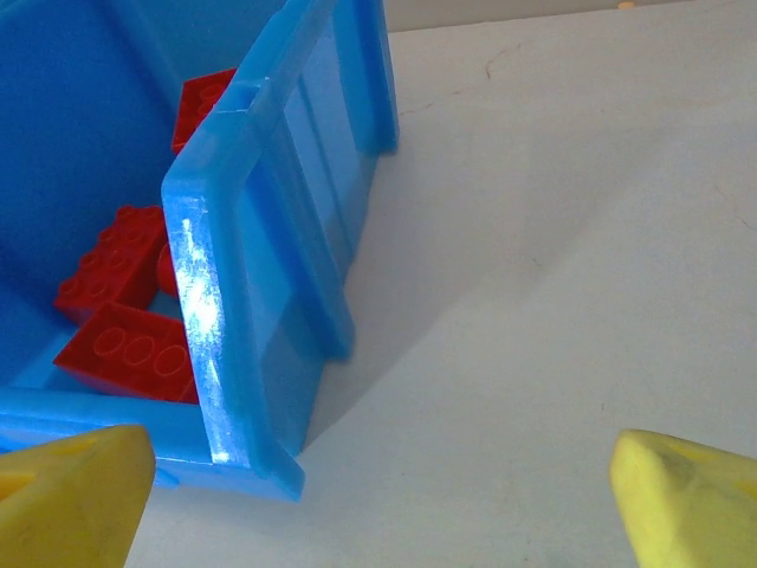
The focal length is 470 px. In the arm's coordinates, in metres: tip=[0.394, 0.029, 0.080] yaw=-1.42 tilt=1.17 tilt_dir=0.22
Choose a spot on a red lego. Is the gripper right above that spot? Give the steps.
Red lego: pixel (201, 94)
Going straight down, the gripper lands at: (416, 528)
Gap right in the image ≈ -0.095 m
Gap up in the image ≈ 0.189 m
Image right, in the arm's axes = (cos(yaw), sin(yaw)) = (cos(-1.42), sin(-1.42)) = (0.150, -0.989)
Image up, in the arm's axes = (-sin(yaw), cos(yaw)) = (0.989, 0.150)
Move = gap right · image right + gap up · image up = -0.095 · (0.150, -0.989) + 0.189 · (0.989, 0.150) = (0.173, 0.122) m
New position = tip + move = (0.394, 0.029) + (0.173, 0.122) = (0.567, 0.151) m
Distance to move = √(0.173² + 0.122²) = 0.212 m
Lined up (within 0.02 m)? 0.212 ≥ 0.02, so no
